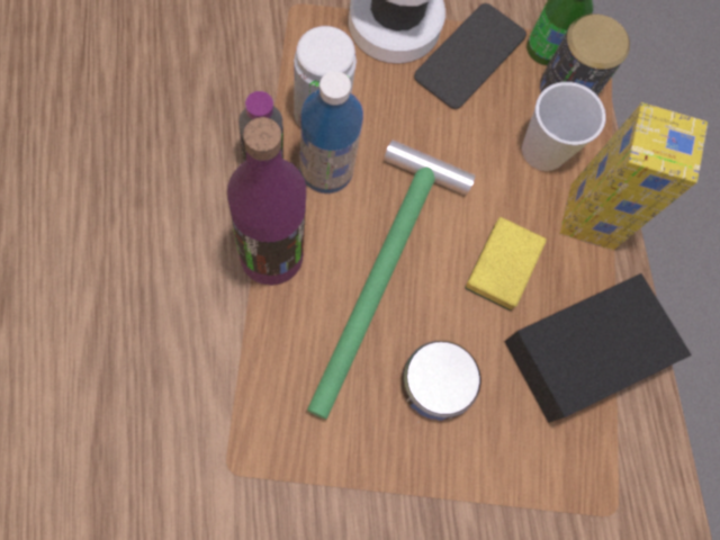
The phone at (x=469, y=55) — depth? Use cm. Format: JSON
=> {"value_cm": 98.5}
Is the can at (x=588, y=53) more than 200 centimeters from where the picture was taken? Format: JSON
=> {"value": false}
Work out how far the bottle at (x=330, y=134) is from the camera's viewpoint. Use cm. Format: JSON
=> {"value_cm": 78.2}
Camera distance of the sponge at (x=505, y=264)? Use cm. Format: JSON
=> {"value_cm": 88.2}
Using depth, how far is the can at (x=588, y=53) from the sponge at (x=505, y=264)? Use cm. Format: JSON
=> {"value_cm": 26.1}
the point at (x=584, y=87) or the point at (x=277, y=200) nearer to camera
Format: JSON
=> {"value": "point at (x=277, y=200)"}
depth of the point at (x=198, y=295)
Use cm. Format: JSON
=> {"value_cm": 86.7}
